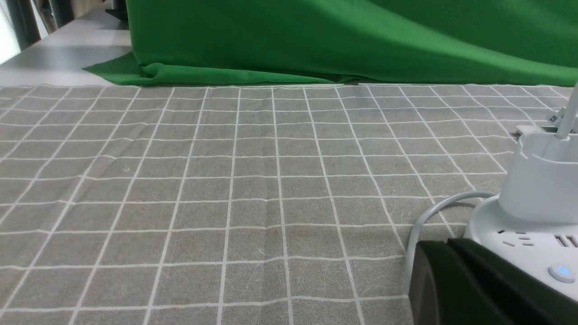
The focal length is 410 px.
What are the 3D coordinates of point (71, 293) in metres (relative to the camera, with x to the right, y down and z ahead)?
(-0.159, 0.091, 0.296)

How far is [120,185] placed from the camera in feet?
1.324

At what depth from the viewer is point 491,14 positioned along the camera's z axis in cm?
59.2

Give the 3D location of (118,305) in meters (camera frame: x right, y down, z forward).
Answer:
(-0.121, 0.097, 0.287)

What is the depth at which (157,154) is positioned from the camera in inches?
17.78

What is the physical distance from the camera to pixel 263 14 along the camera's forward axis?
0.572 meters

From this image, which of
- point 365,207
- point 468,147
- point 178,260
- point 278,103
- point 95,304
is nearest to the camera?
point 95,304

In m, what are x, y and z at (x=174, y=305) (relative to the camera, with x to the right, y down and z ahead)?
(-0.081, 0.097, 0.288)

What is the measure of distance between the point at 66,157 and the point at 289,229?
266mm

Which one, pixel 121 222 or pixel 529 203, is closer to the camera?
pixel 529 203

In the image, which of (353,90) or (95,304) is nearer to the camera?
(95,304)

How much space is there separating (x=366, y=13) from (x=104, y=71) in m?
0.410

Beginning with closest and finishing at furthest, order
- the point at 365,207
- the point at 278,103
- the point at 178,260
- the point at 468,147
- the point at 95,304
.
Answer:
the point at 95,304, the point at 178,260, the point at 365,207, the point at 468,147, the point at 278,103

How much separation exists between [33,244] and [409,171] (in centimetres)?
35.4

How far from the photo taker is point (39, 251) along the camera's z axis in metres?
0.330

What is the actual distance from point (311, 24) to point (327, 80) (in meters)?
0.091

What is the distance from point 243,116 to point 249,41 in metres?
0.134

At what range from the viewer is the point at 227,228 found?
0.355 metres

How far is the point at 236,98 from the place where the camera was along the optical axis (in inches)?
22.83

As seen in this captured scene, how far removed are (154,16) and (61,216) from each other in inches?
13.22

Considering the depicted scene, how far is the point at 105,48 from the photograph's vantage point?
0.747m

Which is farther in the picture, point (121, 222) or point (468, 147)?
point (468, 147)

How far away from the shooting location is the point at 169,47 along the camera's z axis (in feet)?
1.981
